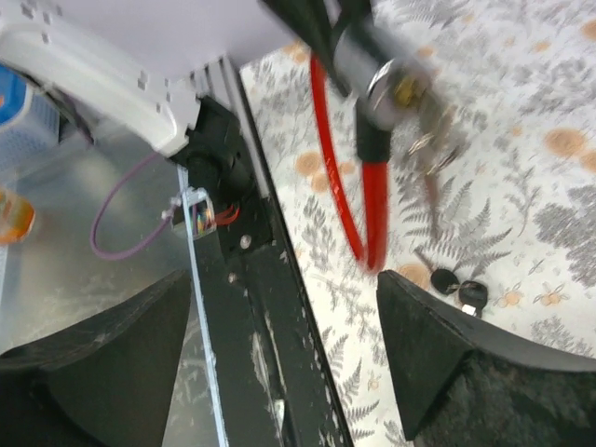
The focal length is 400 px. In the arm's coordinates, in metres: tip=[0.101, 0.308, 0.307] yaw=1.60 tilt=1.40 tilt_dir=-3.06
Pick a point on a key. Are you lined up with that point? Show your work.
Key: pixel (472, 292)
Spot straight below the gripper: (386, 388)
Error right in the image ≈ 0.096 m
Error up in the image ≈ 0.082 m
Image right, in the arm's axes = (cos(yaw), sin(yaw)) = (cos(1.60), sin(1.60)) = (-0.029, 1.000)
Image up, in the arm's axes = (-sin(yaw), cos(yaw)) = (-1.000, -0.029)
Move = error right × image right + error up × image up = 0.096 × (-0.029, 1.000) + 0.082 × (-1.000, -0.029) = (-0.085, 0.094) m
New position = tip + move = (0.101, 0.308) + (-0.085, 0.094) = (0.016, 0.402) m
Distance to move = √((-0.085)² + 0.094²) = 0.127 m
Lined up (within 0.02 m)? 0.127 ≥ 0.02, so no
